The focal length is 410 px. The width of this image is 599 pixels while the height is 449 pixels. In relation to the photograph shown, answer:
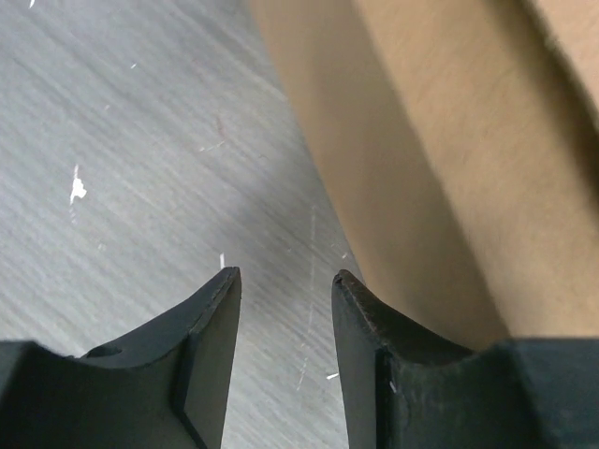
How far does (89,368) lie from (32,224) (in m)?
0.243

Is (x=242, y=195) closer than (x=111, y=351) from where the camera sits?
No

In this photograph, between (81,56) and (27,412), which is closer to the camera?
(27,412)

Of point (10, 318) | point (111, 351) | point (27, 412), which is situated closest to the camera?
point (27, 412)

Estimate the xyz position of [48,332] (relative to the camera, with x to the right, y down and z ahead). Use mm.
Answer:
(-150, 65, 236)

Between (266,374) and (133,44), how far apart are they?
0.716 feet

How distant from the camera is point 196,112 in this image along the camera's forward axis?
0.813 feet

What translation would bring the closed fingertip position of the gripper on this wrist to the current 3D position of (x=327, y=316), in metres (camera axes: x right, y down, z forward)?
(0.022, 0.035, 0.093)

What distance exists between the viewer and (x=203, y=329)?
88 millimetres

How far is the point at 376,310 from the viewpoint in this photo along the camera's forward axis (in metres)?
0.101

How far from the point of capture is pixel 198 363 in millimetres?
82

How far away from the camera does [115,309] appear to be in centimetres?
23.8

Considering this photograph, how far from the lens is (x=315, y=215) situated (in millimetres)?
246

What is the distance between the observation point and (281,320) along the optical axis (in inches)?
9.50

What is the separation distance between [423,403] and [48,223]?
0.835 ft

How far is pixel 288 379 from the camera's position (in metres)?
0.239

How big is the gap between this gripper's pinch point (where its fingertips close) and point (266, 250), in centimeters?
9.6

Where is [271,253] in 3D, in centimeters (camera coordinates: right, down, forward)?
(-1.7, 1.7, 24.4)

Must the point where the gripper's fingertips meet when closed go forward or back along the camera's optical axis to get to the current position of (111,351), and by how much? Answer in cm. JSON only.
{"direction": "back", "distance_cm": 7.3}

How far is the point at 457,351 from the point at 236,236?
18.1 cm

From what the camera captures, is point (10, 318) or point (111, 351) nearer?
point (111, 351)

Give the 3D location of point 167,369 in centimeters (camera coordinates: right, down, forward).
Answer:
(-2.2, 2.4, 6.7)

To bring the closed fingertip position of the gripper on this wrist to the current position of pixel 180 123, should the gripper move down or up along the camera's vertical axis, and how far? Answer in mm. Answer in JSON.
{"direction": "up", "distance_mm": 82}

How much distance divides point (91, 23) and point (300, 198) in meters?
0.171

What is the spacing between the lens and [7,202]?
240mm

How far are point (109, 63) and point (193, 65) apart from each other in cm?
5.2

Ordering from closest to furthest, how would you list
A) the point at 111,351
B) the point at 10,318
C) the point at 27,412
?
the point at 27,412, the point at 111,351, the point at 10,318
